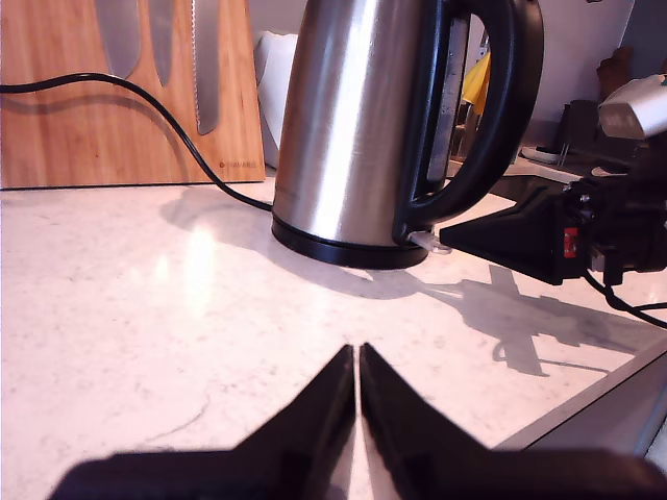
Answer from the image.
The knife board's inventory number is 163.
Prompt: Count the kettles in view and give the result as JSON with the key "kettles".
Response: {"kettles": 1}

Prompt: Depth reading at the white counter located at x=125, y=313?
Response: The camera sees the white counter located at x=125, y=313 at a depth of 10.8 inches.

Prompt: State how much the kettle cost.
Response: Can't tell from the photo.

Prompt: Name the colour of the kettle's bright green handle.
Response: The handle is black, not green.

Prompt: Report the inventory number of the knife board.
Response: The knife board's inventory number is 163.

